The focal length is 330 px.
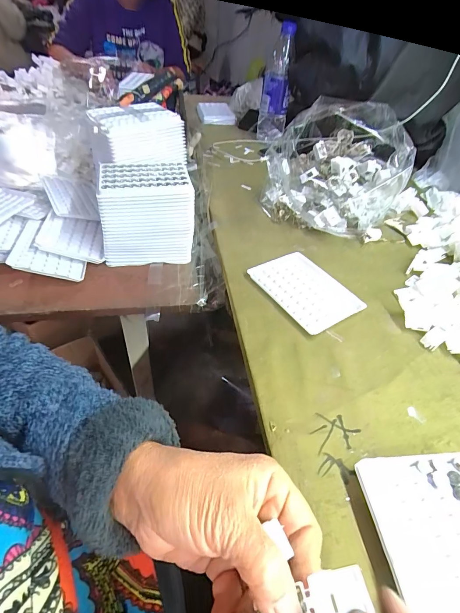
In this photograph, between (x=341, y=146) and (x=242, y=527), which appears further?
(x=341, y=146)

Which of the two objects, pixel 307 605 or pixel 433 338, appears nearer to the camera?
pixel 307 605

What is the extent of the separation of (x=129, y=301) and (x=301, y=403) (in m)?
0.27

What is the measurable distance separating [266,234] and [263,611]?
0.45 m

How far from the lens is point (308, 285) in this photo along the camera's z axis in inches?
17.19

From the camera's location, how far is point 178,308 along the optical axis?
18.25 inches

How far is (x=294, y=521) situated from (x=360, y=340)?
23.1 centimetres

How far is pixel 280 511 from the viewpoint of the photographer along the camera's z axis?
0.636 feet

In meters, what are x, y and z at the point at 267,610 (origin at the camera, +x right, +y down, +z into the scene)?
(0.017, 0.140, 0.151)

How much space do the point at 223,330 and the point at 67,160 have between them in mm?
697

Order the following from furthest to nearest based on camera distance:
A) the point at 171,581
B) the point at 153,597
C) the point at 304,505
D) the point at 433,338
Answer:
the point at 433,338 → the point at 171,581 → the point at 153,597 → the point at 304,505

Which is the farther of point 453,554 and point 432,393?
point 432,393

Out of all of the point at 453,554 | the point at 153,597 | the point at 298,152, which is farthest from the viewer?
the point at 298,152

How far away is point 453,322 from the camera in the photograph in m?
0.39

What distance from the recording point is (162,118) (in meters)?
0.52

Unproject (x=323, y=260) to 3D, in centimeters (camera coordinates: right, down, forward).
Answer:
(13.9, -6.8, 48.5)

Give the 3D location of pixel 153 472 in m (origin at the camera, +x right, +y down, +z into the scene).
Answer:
(-0.044, 0.097, 0.192)

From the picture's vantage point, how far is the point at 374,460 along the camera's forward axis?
26.6cm

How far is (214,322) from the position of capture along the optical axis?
113.6 centimetres

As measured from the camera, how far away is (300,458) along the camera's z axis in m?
0.28

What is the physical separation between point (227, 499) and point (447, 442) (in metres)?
0.23

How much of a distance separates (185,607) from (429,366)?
14.11 inches

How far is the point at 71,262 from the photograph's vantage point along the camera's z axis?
0.48 m
